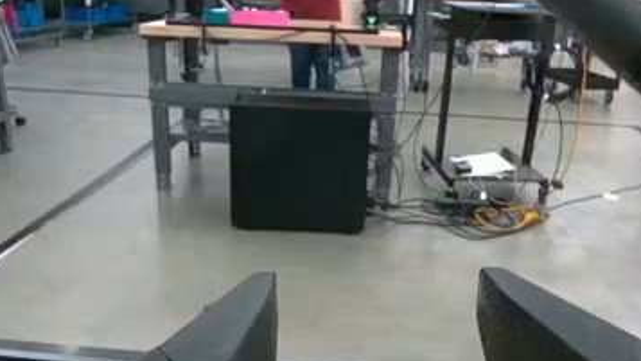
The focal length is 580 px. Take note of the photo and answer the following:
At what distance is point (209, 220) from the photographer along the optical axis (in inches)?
107.82

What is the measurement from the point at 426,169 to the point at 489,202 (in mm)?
630

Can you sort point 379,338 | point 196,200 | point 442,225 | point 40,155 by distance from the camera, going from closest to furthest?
point 379,338 → point 442,225 → point 196,200 → point 40,155

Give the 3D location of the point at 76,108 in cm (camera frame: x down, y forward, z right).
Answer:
(-53.1, 441.3, -181.0)

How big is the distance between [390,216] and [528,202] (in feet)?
2.46

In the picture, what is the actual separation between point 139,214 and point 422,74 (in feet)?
7.06

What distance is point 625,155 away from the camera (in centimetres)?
364.4

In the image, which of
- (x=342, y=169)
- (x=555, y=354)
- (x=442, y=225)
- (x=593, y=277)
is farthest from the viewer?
(x=442, y=225)

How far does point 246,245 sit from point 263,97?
2.081 feet

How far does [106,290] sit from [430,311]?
1.18 meters

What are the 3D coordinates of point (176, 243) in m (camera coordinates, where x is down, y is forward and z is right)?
(0.269, 2.514, -0.612)

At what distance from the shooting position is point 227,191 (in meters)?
3.07

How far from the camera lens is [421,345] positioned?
1.86 metres

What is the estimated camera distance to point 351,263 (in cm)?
238.2

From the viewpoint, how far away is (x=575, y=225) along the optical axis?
2705 millimetres

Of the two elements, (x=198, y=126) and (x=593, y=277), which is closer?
(x=593, y=277)

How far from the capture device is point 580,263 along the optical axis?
236.2 centimetres

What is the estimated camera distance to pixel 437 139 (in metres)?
3.40

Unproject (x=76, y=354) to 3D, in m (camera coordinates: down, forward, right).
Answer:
(0.106, 0.357, -0.149)

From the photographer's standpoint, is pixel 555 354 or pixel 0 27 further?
pixel 0 27

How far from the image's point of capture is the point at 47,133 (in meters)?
3.89

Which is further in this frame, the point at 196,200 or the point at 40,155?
the point at 40,155

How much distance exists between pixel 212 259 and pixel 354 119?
2.674ft
